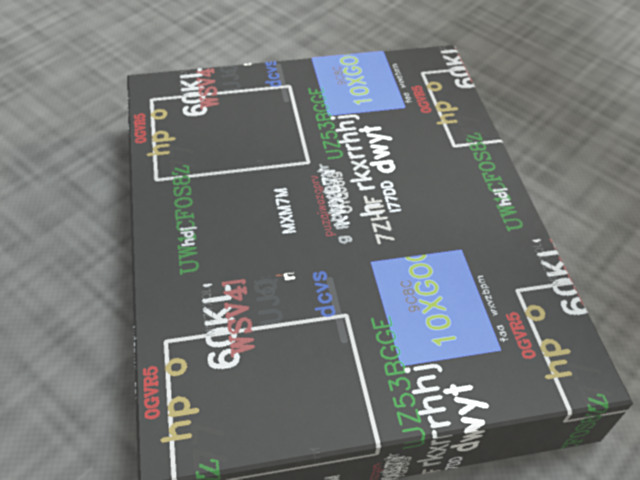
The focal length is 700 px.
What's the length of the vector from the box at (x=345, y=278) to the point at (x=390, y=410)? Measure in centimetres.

About 3.8 centimetres.

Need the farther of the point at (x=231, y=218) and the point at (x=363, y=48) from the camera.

The point at (x=363, y=48).

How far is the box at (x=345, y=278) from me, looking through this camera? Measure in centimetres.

About 18.5 centimetres.

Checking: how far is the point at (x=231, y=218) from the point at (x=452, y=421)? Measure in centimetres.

About 8.1 centimetres.

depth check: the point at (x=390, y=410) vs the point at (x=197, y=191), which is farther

The point at (x=197, y=191).

